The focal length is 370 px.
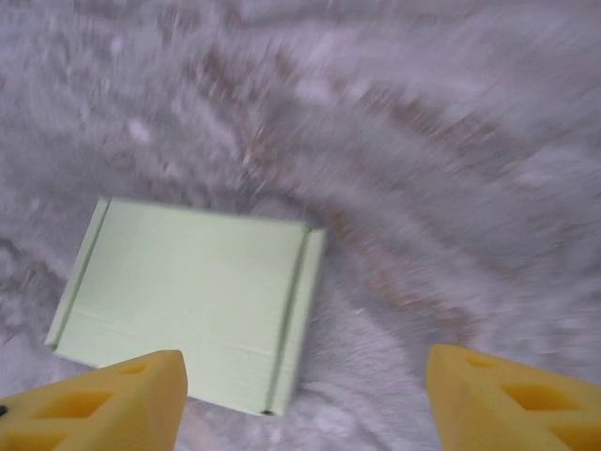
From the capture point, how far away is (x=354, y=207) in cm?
25.0

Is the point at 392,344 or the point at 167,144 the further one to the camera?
the point at 167,144

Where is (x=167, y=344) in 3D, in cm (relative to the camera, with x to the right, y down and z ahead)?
(-7.6, 6.7, 20.7)

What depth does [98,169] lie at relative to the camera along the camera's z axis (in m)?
0.32

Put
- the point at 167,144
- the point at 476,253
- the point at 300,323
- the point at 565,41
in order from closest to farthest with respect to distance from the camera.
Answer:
the point at 300,323, the point at 476,253, the point at 565,41, the point at 167,144

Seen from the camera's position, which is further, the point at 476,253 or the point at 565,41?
the point at 565,41

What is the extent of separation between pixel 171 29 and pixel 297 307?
29.9cm

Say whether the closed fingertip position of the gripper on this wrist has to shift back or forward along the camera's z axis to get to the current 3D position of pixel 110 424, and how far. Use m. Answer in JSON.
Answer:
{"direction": "back", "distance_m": 0.032}

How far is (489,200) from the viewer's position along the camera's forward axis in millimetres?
229

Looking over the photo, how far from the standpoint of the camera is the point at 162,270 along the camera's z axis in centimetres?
22.3

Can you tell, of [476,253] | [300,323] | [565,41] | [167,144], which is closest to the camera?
[300,323]

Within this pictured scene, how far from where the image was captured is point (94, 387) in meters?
0.07

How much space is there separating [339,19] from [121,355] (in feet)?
0.97

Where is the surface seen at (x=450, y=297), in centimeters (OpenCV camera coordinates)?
(8.9, 4.3, 21.8)

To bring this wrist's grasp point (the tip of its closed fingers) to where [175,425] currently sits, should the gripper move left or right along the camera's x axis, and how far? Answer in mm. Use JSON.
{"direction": "left", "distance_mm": 32}

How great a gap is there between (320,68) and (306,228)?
0.15 meters

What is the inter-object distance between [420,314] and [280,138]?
0.16 m

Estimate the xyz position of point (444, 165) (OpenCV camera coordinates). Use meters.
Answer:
(0.095, -0.040, 0.243)

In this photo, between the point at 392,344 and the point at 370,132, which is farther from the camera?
the point at 370,132

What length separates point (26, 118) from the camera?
1.177ft

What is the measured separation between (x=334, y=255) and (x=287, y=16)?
21.5 cm

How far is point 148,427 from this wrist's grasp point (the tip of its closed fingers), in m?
0.04

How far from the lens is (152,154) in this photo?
0.31 m

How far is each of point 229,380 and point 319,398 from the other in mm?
60

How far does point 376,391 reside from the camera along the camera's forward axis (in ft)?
0.70

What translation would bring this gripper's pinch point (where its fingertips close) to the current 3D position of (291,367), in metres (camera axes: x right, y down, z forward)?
(-0.006, 0.038, 0.097)

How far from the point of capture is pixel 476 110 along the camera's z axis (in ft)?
0.81
